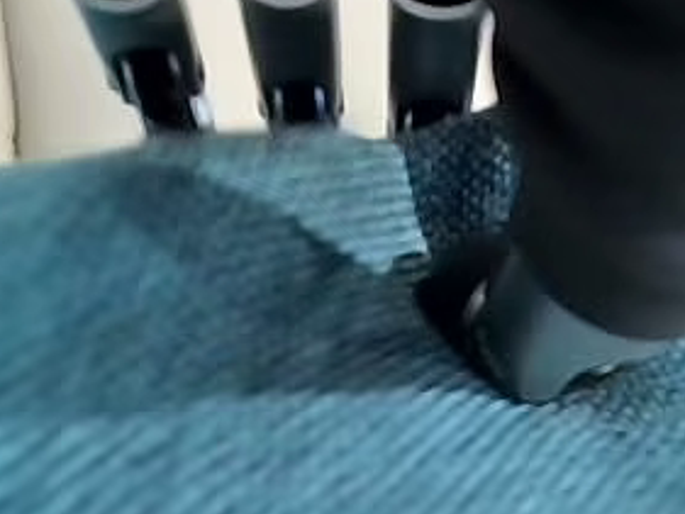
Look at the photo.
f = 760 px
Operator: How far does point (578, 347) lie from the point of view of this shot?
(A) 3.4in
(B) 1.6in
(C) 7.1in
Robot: A
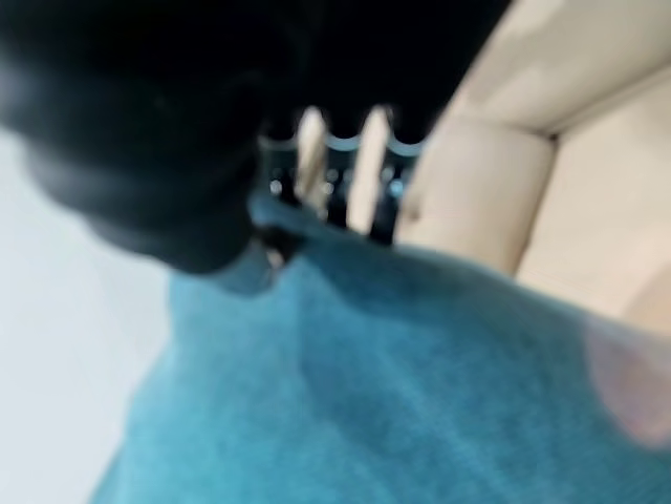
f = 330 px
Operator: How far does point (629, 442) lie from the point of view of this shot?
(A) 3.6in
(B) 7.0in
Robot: A
